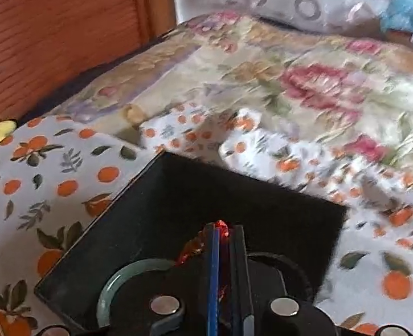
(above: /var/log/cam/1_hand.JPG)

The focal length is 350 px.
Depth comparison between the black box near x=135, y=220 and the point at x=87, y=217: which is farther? the point at x=87, y=217
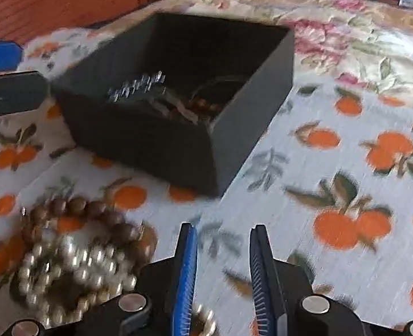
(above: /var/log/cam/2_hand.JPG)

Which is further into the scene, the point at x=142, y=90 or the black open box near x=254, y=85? the point at x=142, y=90
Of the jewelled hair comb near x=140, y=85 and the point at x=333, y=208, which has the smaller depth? the point at x=333, y=208
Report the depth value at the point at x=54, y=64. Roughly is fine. 36 cm
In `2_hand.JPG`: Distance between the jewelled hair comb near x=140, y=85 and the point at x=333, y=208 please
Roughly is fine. 17 cm
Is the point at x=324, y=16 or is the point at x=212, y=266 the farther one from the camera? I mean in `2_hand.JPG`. the point at x=324, y=16
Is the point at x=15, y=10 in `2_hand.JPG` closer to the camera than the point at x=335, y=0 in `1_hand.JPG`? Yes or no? yes
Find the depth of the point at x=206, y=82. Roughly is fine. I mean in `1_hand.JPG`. 100 cm
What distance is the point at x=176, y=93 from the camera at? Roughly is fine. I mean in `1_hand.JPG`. 93 cm
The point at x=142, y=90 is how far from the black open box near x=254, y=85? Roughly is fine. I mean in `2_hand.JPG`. 10 cm
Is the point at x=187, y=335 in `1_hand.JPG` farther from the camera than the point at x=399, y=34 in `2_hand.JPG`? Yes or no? no
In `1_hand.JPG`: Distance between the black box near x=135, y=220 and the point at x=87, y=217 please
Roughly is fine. 7 cm
